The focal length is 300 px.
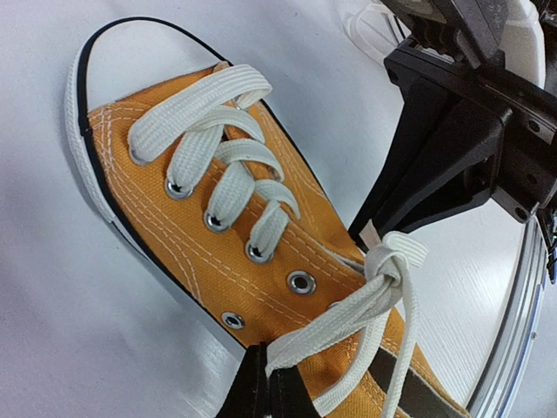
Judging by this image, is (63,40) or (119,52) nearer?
(119,52)

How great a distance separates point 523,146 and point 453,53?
55 millimetres

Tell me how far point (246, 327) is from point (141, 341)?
5.5 cm

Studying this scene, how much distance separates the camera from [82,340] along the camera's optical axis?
0.100 metres

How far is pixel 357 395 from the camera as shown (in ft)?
0.309

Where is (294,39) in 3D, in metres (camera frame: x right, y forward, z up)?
(0.017, 0.195, 0.121)

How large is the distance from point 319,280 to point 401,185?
0.055 m

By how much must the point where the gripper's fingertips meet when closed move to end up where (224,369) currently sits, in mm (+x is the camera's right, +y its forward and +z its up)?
(-22, 30, -26)

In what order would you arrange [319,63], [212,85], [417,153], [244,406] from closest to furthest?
[244,406] < [212,85] < [417,153] < [319,63]

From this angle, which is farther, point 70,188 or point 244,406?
point 70,188

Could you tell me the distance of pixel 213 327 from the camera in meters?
0.127

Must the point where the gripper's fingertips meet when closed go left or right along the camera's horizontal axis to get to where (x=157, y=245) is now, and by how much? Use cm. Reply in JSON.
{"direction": "left", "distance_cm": 3.8}

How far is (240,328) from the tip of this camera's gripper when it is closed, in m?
0.014

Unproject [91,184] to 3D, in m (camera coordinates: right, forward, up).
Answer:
(-0.065, 0.094, 0.007)

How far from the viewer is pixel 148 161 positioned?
0.088m

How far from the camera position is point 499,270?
258mm

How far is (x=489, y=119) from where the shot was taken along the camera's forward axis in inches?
3.47

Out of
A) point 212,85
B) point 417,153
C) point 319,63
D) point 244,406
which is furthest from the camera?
point 319,63

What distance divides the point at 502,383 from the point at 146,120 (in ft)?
1.253

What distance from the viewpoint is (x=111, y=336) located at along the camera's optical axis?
10.6cm

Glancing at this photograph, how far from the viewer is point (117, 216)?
0.095m

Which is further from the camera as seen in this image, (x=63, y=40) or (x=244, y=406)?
(x=63, y=40)

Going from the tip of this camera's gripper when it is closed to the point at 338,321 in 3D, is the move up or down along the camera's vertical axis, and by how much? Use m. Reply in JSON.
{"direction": "up", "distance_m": 0.018}

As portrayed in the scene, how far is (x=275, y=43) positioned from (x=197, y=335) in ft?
0.608

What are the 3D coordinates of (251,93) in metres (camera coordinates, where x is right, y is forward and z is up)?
(-0.007, 0.105, 0.041)

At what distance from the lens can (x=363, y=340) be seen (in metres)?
0.089

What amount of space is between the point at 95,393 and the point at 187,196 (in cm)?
9.9
